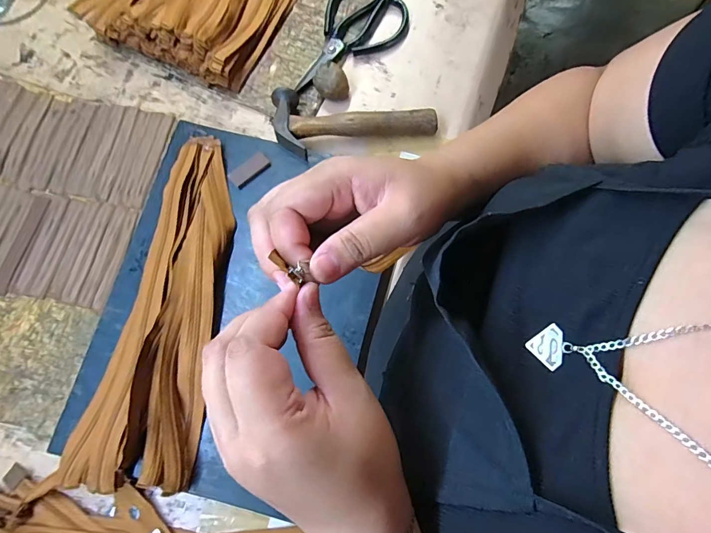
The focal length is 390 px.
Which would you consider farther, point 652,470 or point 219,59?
point 219,59

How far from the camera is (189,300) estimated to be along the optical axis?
428 mm

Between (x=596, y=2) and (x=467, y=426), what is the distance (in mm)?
1869

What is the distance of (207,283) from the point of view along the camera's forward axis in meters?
0.435

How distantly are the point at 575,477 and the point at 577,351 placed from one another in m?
0.061

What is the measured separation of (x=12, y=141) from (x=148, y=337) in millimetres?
335

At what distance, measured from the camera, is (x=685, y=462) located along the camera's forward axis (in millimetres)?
147

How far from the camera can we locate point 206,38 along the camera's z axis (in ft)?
1.642

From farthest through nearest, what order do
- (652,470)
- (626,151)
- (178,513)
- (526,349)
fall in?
(178,513)
(626,151)
(526,349)
(652,470)

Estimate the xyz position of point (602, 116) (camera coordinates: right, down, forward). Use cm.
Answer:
(17.9, -10.7, 27.4)

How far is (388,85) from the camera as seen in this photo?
1.742 feet

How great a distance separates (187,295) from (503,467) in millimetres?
361

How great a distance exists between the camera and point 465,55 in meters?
0.541

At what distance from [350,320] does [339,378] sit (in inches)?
9.75

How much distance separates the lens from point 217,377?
17.4 cm

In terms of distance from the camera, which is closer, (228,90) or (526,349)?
(526,349)

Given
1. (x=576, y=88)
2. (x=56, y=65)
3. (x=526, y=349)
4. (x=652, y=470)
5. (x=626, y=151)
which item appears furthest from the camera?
(x=56, y=65)

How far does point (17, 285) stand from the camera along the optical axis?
487mm

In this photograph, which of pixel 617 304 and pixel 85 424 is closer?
pixel 617 304

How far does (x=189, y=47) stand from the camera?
0.504 meters

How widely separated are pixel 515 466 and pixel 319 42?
55.7cm

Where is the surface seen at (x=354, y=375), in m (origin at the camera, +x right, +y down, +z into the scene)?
(0.000, 0.055, 0.190)

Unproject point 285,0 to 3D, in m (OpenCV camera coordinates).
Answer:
(-0.093, -0.363, 0.560)
